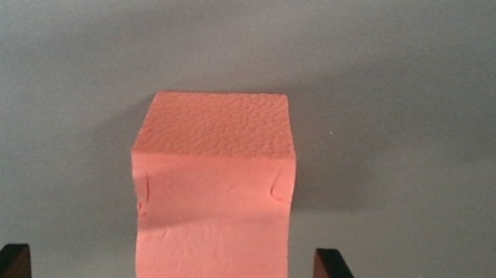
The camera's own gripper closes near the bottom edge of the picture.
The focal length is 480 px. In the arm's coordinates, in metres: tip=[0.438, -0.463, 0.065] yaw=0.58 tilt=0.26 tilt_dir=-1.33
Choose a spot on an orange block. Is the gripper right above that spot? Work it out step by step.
Orange block: pixel (212, 190)
Going straight down, the gripper lands at: (177, 252)
Gap right in the image ~ 0.012 m
Gap up in the image ~ 0.026 m
Image right, in the arm's axes = (cos(yaw), sin(yaw)) = (cos(0.58), sin(0.58)) = (0.836, 0.548)
Image up, in the arm's axes = (-sin(yaw), cos(yaw)) = (-0.548, 0.836)
Move = gap right * image right + gap up * image up = 0.012 * (0.836, 0.548) + 0.026 * (-0.548, 0.836) = (-0.004, 0.028) m
New position = tip + move = (0.438, -0.463) + (-0.004, 0.028) = (0.434, -0.435) m
Distance to move = sqrt((-0.004)**2 + 0.028**2) = 0.028 m
Lined up (within 0.02 m)? 0.028 >= 0.02, so no
